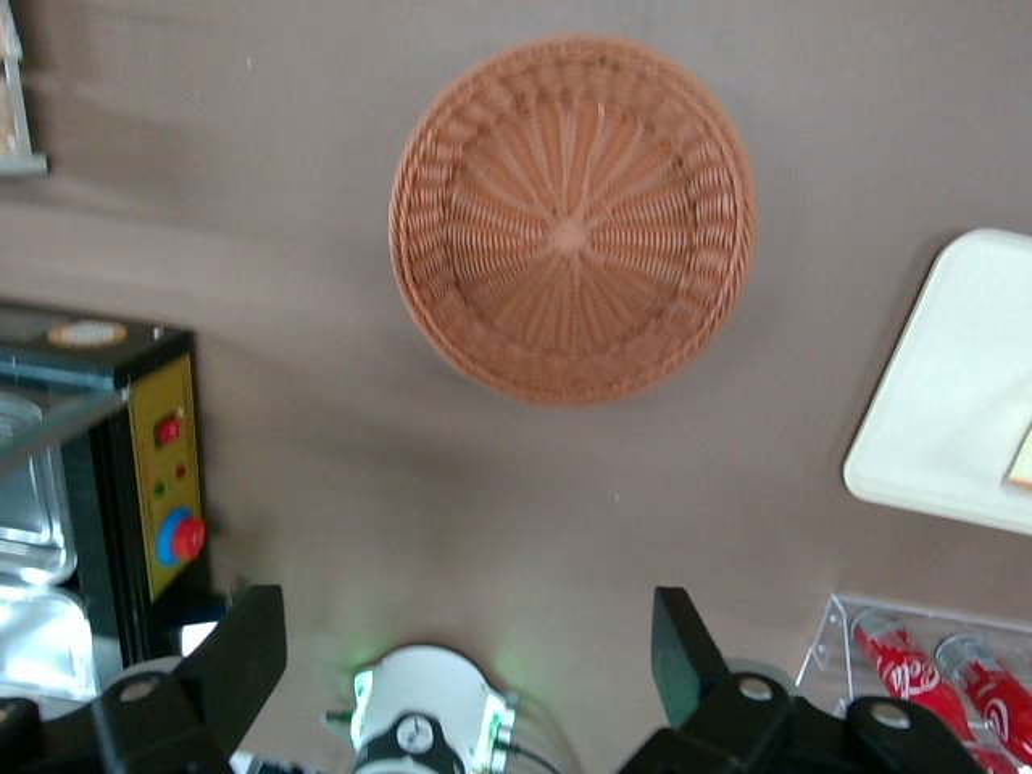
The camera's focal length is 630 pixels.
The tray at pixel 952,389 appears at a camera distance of 58 centimeters.
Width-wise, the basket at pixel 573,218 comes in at 29 centimeters.
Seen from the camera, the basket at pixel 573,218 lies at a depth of 54 centimeters.
